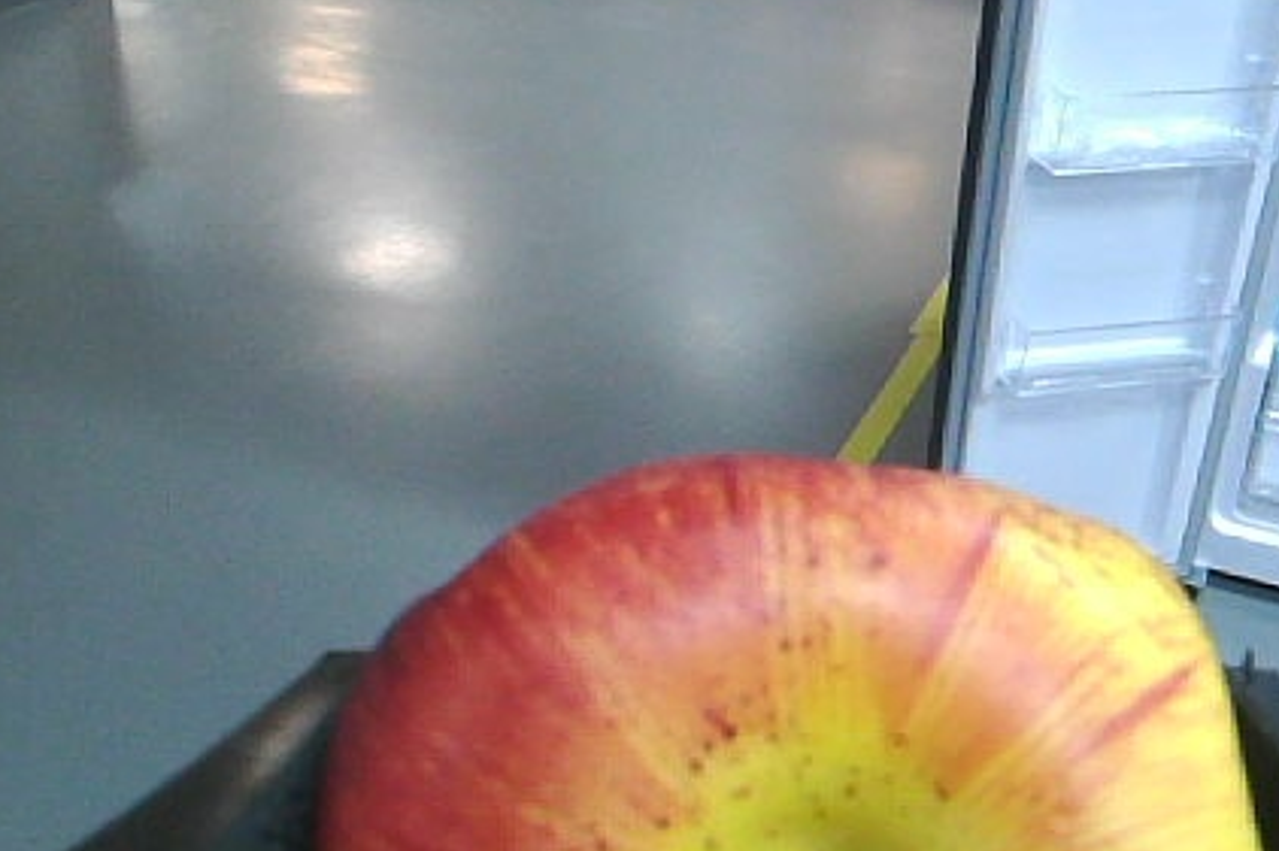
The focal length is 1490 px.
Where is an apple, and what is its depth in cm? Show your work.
Pixel: (789, 819)
Endpoints: (322, 811), (1250, 811)
Size in pixels = 1250 - 322 = 928 px
Physical size ≈ 5.9 cm
Depth = focal length × physical size / size in pixels = 1490 × 5.9 / 928 = 9.5 cm
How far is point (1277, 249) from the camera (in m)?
1.74
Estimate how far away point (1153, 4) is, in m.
1.52
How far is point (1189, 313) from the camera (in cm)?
174.5
